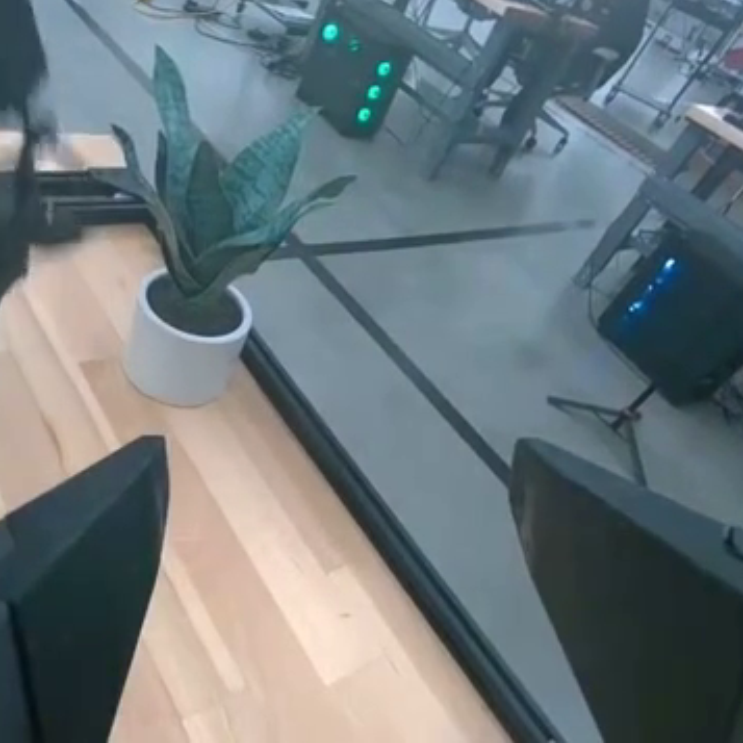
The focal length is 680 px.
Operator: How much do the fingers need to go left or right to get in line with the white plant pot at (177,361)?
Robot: Maybe 3.4 inches to the left.
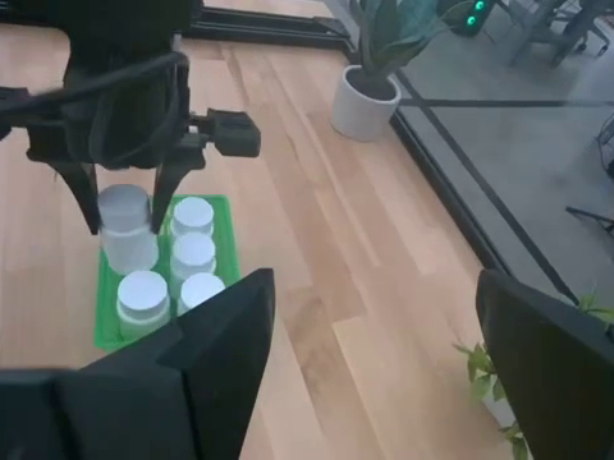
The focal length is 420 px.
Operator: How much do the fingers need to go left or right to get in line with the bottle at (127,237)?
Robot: Maybe 6.6 inches to the left.
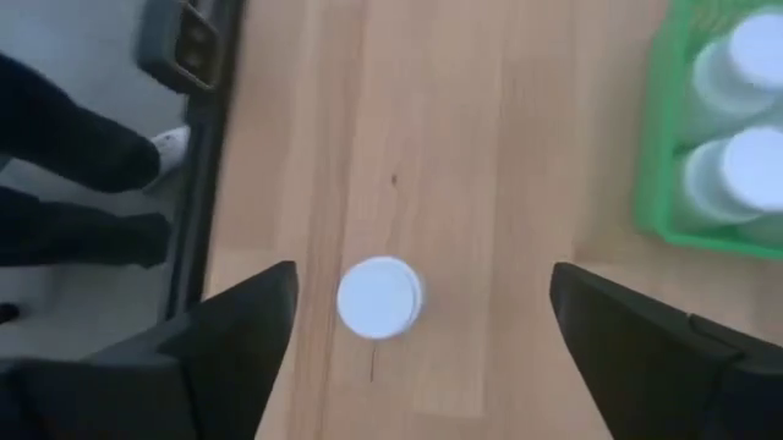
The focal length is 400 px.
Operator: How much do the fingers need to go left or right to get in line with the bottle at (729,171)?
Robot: Maybe 5.4 inches to the right.
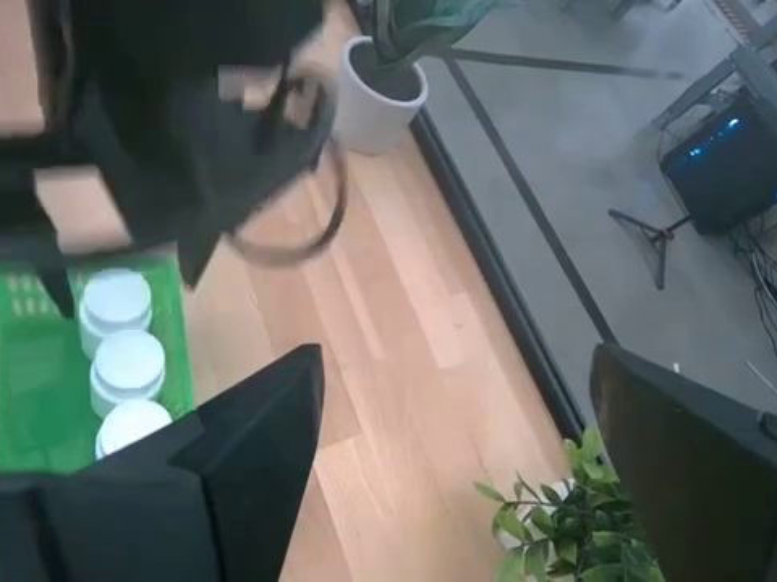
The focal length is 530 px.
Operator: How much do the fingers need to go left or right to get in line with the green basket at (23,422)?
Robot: Maybe 9.6 inches to the left.
